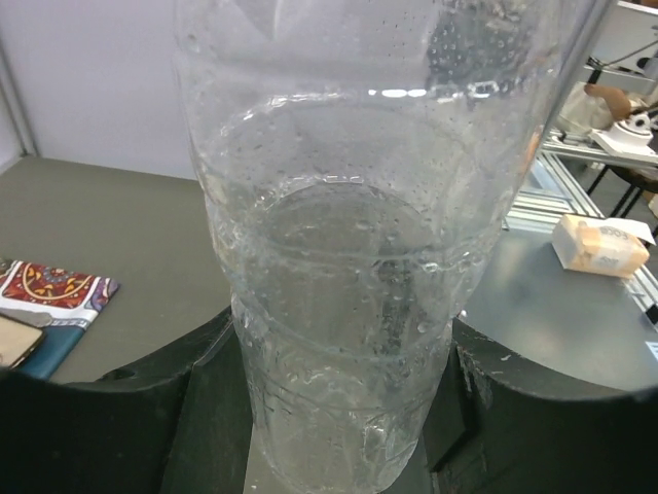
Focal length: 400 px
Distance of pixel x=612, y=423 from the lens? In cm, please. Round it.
4 cm or so.

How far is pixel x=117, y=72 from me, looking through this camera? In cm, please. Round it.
Looks like 74 cm.

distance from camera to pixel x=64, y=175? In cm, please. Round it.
That's 78 cm.

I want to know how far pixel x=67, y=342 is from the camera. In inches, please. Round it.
Depth: 20 in.

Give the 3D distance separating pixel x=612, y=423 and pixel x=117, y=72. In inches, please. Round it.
Straight line: 35 in.

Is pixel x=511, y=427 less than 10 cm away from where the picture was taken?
yes

